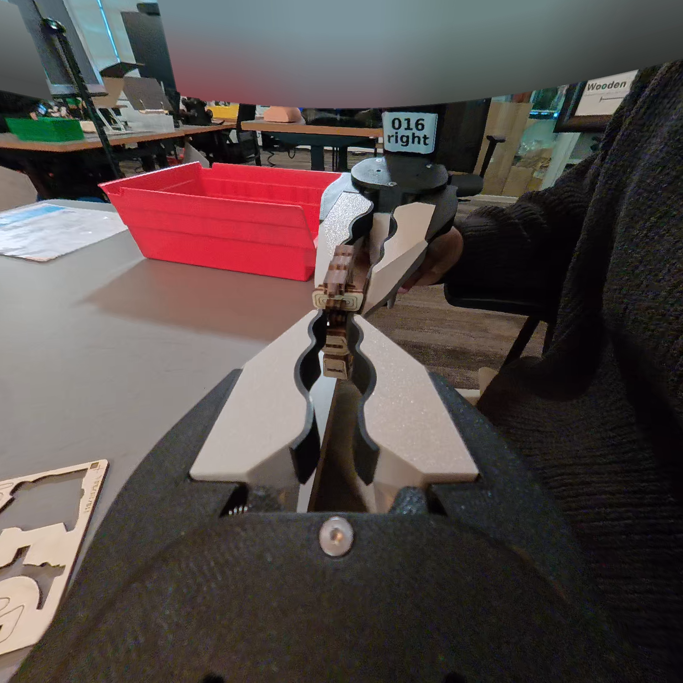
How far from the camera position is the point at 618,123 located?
22.0 centimetres

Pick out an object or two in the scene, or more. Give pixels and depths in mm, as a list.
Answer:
- grey table (111, 351): 283 mm
- paper sheet (48, 229): 527 mm
- flat engraved end plate (344, 300): 139 mm
- punched wooden sheet (37, 536): 162 mm
- red bin (221, 221): 363 mm

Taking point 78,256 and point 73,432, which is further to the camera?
point 78,256

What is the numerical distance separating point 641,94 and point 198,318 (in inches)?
16.45

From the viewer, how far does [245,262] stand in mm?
403

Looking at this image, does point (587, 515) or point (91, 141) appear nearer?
point (587, 515)

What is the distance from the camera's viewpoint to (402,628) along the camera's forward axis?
41 millimetres

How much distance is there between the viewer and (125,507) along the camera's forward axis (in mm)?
58

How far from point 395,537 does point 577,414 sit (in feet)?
0.736

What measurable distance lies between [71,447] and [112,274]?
0.290 m

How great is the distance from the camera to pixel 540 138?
11.671ft

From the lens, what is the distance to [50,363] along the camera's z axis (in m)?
0.269

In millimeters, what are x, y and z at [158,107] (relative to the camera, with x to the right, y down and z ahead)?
(-1900, -2437, 2981)

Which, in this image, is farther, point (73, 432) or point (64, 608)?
point (73, 432)

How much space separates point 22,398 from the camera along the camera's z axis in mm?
237

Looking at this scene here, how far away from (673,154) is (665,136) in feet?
0.061

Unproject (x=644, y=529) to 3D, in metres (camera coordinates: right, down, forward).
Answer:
(0.147, 0.091, 0.139)

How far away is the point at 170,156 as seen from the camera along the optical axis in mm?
3231
